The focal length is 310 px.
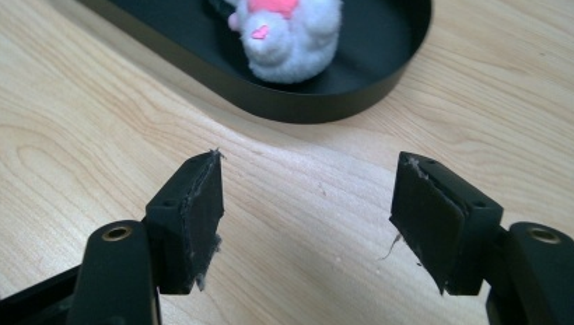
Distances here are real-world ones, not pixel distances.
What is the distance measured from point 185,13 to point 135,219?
0.470ft

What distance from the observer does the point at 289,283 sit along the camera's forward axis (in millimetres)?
146

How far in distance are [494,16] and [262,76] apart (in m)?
0.187

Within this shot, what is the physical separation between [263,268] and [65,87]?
161 millimetres

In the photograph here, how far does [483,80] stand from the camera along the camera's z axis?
200 millimetres

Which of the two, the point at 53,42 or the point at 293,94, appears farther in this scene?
the point at 53,42

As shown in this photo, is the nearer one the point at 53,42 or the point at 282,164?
the point at 282,164

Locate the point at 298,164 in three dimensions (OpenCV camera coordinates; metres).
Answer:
(0.007, 0.001, 0.170)

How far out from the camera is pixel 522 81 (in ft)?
0.660

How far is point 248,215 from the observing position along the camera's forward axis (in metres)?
0.158

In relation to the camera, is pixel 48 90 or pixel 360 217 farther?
pixel 48 90

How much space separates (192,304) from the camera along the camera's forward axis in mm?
140

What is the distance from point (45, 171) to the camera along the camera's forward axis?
161 mm

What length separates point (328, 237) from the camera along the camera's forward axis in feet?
0.510

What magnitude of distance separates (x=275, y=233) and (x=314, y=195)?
0.029 m

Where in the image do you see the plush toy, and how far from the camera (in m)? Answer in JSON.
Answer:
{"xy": [286, 25], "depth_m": 0.146}

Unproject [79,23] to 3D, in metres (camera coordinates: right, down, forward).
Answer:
(-0.140, -0.094, 0.202)

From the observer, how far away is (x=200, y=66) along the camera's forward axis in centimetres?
16.9
